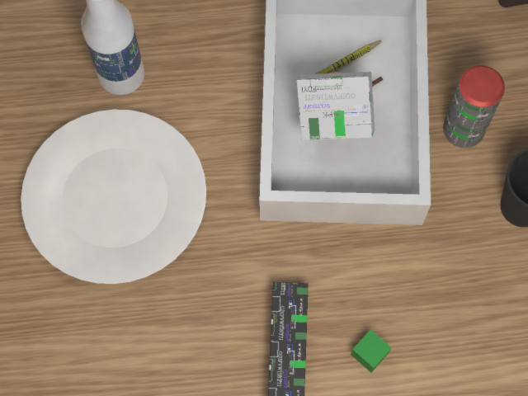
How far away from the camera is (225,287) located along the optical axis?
1328 mm

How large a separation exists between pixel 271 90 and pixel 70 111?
26.8cm

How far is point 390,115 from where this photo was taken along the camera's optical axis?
139.9 centimetres

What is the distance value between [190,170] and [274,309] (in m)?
0.213

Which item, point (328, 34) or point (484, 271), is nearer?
point (484, 271)

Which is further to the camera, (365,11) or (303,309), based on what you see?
(365,11)

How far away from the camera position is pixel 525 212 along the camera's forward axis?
1281 mm

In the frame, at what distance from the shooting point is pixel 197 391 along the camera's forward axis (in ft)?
4.222

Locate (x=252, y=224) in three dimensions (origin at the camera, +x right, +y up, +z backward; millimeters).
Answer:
(-14, -33, -1355)

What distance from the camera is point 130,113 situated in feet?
4.559

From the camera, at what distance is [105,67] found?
1.342 m

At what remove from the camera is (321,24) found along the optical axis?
56.83 inches

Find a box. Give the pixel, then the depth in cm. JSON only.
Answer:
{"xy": [336, 106], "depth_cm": 129.2}

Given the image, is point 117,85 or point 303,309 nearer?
point 303,309

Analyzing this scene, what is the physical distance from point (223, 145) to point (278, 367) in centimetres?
30.0

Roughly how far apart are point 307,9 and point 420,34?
16.4cm

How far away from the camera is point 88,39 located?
128.7cm

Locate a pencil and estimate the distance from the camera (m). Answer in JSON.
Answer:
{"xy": [350, 58], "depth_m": 1.416}

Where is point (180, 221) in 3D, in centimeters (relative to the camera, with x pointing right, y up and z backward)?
(-10.3, -2.9, -134.5)
